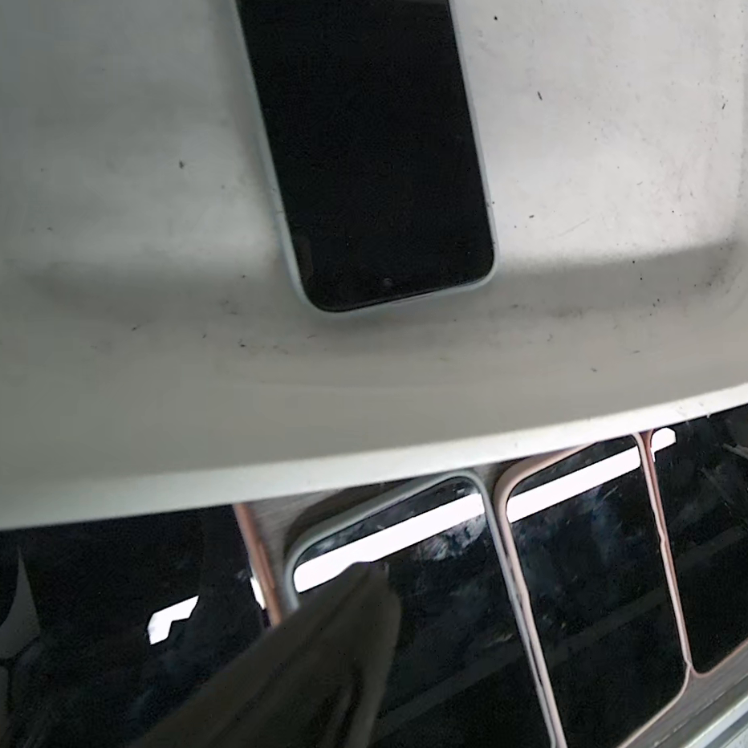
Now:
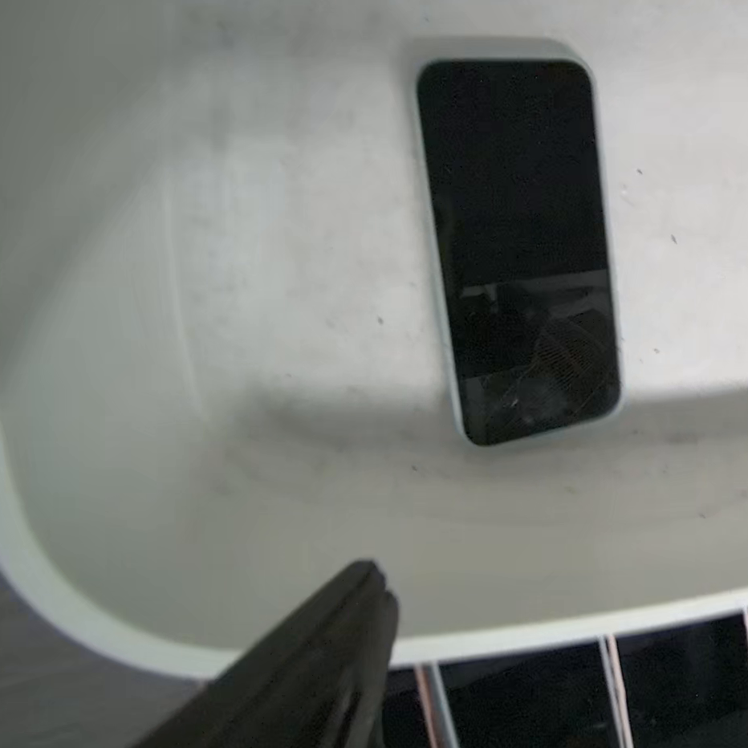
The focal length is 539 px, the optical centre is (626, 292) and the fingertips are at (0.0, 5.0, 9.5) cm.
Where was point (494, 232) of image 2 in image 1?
[325, 71]
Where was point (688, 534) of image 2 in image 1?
[579, 383]
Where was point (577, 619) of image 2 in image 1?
[457, 443]
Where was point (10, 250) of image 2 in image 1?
out of view
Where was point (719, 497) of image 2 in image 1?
[611, 355]
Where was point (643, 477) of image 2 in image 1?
[526, 345]
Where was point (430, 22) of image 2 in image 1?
out of view
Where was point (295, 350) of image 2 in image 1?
[58, 197]
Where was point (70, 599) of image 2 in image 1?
out of view
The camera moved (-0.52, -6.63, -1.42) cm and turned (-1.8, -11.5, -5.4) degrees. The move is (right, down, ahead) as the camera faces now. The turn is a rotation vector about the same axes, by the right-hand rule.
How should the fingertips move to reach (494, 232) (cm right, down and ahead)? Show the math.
In image 1: (325, 71)
Lens distortion: small
With the camera's turn undone = (325, 71) rotated by (1.8, 11.5, 5.4) degrees = (472, 49)
Parallax in y = 49 − 232 = -183 px
Pixels from centre = 49 − 292 = -243 px
Depth = (focal length × move down − pixels from centre × move ahead) ÷ parallax = (539 × (-6.63) − (-243) × (-1.42)) ÷ (-183) = (-3573.57 − 345.06) ÷ (-183) = -3918.63 ÷ (-183) = 21.4 cm
Right of the camera ≈ -5.3 cm
Down from the camera ≈ -2.2 cm
From the fingertips = (right, down, depth) − fingertips = (-5.3, -2.2, 21.4) − (0.0, 5.0, 9.5) = (-5.3, -7.2, 11.9) cm
Between the fingers? no
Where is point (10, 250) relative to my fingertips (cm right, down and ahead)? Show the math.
In image 1: out of view, so can't triangulate
Depth ≈ 12.6 cm
Right of the camera = (x − centre x) × depth ÷ focal length = (10 − 626) × 12.6 ÷ 539 = -14.4 cm
Down from the camera = (y − centre y) × depth ÷ focal length = (250 − 292) × 12.6 ÷ 539 = -1.0 cm
From the fingertips = (right, down, depth) − fingertips = (-14.4, -1.0, 12.6) − (0.0, 5.0, 9.5) = (-14.4, -6.0, 3.1) cm
Between the fingers? no
